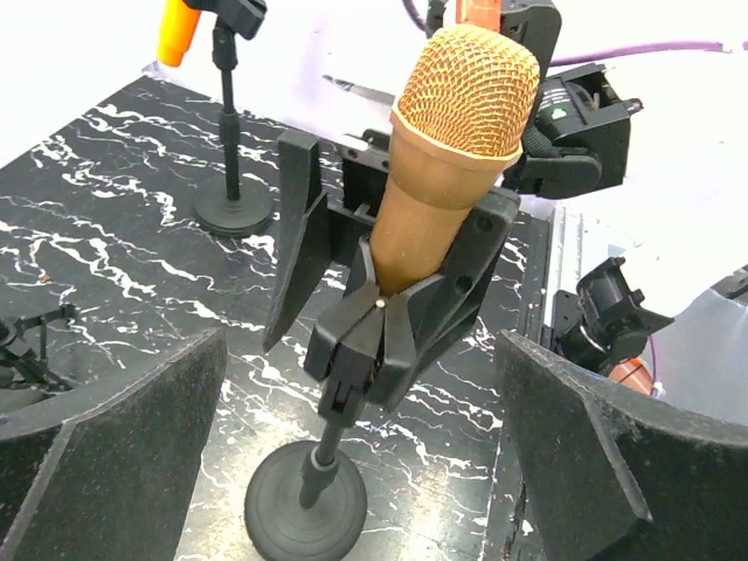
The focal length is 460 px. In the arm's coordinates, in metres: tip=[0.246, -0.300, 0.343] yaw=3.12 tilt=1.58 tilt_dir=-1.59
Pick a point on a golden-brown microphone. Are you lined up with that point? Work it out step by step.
Golden-brown microphone: pixel (458, 117)
Where the gripper would land if it went straight down: (347, 378)
Gap right in the picture ≈ 0.024 m
Gap up in the picture ≈ 0.060 m
Picture right, in the arm's axes = (cos(yaw), sin(yaw)) = (cos(3.12), sin(3.12)) = (-1.000, 0.022)
Picture up, in the arm's axes = (-sin(yaw), cos(yaw)) = (-0.022, -1.000)
Move = gap right × picture right + gap up × picture up = 0.024 × (-1.000, 0.022) + 0.060 × (-0.022, -1.000) = (-0.025, -0.059) m
Target = tip + move = (0.246, -0.300) + (-0.025, -0.059) = (0.221, -0.359) m
Length of the move = √((-0.025)² + (-0.059)²) = 0.064 m
Lined up (within 0.02 m)? 0.064 ≥ 0.02, so no
